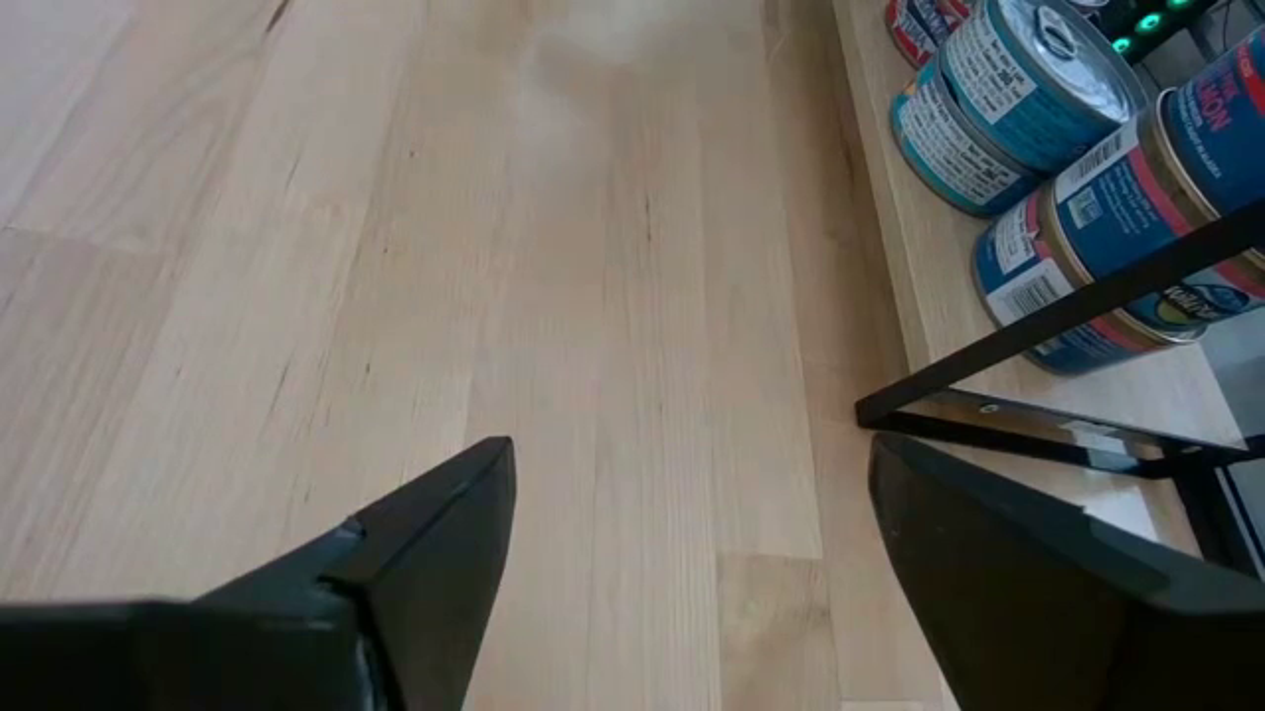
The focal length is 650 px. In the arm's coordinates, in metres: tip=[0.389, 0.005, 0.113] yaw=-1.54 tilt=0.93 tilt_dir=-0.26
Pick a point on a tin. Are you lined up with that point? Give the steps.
Tin: pixel (959, 164)
Going straight down, the gripper lands at: (534, 583)
Offset right in the picture: about 0.160 m
Offset up in the picture: about 0.175 m
Picture right, in the arm's axes = (cos(yaw), sin(yaw)) = (cos(-1.54), sin(-1.54)) = (0.031, -1.000)
Picture up, in the arm's axes = (-sin(yaw), cos(yaw)) = (1.000, 0.031)
Move = offset right * picture right + offset up * picture up = 0.160 * (0.031, -1.000) + 0.175 * (1.000, 0.031) = (0.180, -0.155) m
Goal = tip + move = (0.389, 0.005) + (0.180, -0.155) = (0.569, -0.150) m
Distance to move = sqrt(0.180^2 + (-0.155)^2) = 0.238 m
Lined up (within 0.02 m)? 0.238 >= 0.02, so no
